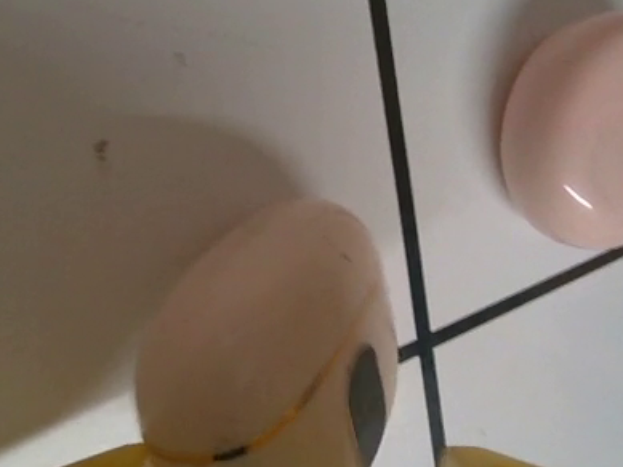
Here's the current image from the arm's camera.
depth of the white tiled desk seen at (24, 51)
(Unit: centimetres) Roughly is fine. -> 9
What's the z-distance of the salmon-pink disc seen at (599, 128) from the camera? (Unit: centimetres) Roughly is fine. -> 12
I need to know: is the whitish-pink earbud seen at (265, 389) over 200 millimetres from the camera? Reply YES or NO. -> NO
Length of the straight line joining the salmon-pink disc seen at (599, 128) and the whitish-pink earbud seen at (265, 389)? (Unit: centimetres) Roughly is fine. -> 9
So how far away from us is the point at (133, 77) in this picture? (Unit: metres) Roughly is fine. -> 0.10
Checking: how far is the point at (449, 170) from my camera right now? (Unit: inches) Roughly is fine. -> 5
